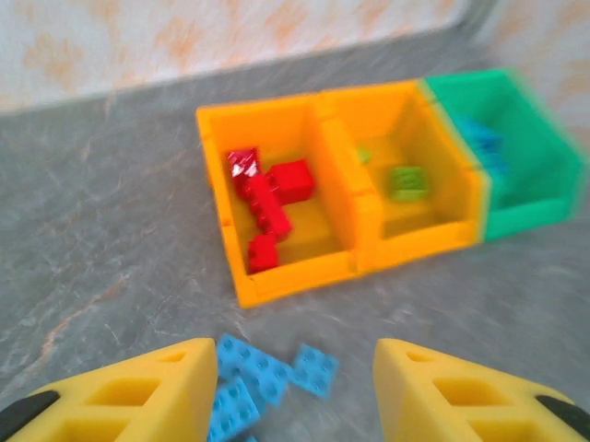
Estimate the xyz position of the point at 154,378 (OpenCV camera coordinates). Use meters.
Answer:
(-0.027, 0.030, 0.070)

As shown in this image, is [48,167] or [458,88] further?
[458,88]

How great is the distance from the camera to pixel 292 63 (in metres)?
0.503

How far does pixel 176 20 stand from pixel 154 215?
0.784 ft

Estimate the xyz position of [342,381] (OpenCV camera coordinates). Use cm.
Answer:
(4.5, 13.8, 31.1)

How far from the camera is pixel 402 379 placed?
0.240 feet

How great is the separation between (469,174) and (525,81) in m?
0.368

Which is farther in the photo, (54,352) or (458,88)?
(458,88)

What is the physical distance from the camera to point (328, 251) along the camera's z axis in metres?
0.364

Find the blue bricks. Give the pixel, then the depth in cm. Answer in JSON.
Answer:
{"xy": [263, 373], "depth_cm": 28.7}

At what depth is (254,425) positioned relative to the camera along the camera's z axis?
287 mm

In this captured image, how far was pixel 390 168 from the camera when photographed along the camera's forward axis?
0.424 m

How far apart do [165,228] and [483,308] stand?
32.6 centimetres

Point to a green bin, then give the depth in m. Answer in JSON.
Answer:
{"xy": [527, 212], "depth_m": 0.367}

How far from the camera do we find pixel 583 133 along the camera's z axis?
20.69 inches

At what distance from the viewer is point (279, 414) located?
0.960 feet

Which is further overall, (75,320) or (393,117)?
(393,117)

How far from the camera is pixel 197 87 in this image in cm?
45.8

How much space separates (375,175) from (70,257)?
0.326m
